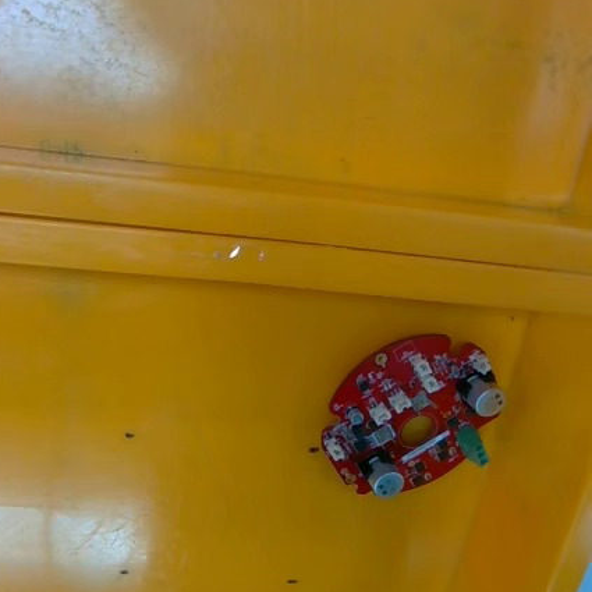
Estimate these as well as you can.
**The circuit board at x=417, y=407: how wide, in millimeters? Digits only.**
87

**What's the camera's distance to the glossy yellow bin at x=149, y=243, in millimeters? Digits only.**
180

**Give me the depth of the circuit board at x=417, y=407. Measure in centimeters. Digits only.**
26.9

